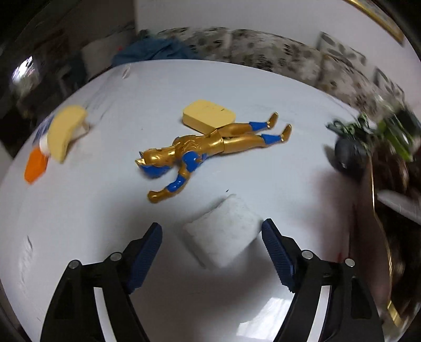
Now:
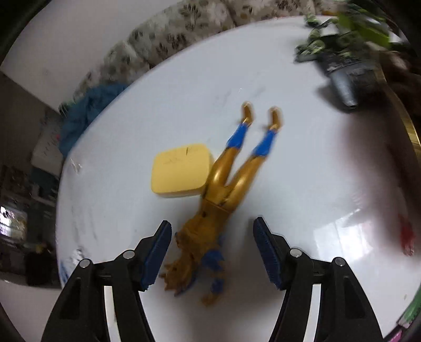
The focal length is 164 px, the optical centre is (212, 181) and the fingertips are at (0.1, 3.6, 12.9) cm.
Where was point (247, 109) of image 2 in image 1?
[273, 118]
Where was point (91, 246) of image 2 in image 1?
[92, 120]
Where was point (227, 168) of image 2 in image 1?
[240, 130]
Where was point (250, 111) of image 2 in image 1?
[274, 120]
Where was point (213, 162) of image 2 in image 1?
[234, 122]
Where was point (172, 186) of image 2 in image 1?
[198, 116]
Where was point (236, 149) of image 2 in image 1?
[251, 129]
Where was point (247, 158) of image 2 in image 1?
[255, 134]
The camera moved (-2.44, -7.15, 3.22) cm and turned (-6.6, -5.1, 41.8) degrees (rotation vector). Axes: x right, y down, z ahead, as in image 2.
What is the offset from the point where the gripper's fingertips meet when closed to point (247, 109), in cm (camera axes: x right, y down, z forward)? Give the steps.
In image 1: (273, 118)
Lens distortion: too large to triangulate
Depth by eye ≈ 15.7 cm
Right of the camera ≈ 3.7 cm
Down from the camera ≈ -7.5 cm
Offset = (right, down, depth) - fingertips = (3.7, -7.5, 15.7) - (0.1, 3.6, 12.9) = (3.6, -11.1, 2.8) cm
Would the fingertips close on that exact spot? no
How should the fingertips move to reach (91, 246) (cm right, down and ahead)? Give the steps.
In image 1: (92, 120)
Lens distortion: too large to triangulate
Depth by eye ≈ 19.3 cm
Right of the camera ≈ -19.4 cm
Down from the camera ≈ 10.3 cm
Offset = (right, down, depth) - fingertips = (-19.4, 10.3, 19.3) - (0.1, 3.6, 12.9) = (-19.5, 6.7, 6.4) cm
Would the fingertips close on that exact spot? no
